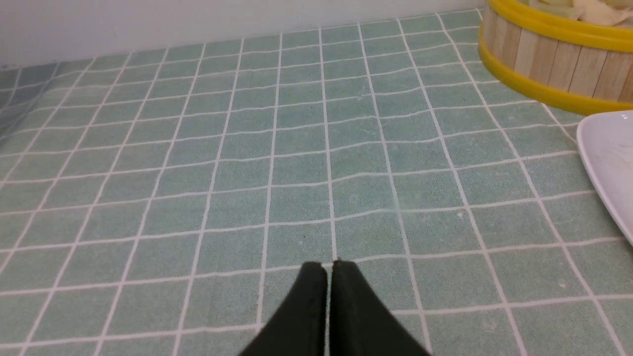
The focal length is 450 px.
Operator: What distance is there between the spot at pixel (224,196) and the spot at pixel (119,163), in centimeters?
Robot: approx 11.1 cm
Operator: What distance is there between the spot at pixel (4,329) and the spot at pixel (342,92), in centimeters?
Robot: approx 32.5 cm
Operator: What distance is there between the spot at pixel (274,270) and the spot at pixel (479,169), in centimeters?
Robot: approx 17.1 cm
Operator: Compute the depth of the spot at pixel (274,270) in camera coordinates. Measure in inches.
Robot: Maybe 11.3 in.
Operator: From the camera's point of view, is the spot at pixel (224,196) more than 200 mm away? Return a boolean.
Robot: True
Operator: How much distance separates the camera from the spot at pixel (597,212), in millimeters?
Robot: The depth is 295 mm.
